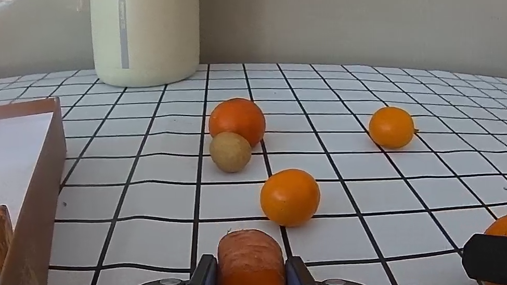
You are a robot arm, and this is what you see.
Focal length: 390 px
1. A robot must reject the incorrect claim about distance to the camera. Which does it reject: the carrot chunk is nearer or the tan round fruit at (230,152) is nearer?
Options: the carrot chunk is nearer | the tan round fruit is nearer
the tan round fruit is nearer
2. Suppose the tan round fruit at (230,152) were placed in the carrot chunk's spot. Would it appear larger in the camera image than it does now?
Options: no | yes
yes
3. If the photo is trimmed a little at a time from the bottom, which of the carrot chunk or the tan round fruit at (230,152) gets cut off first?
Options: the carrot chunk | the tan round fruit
the carrot chunk
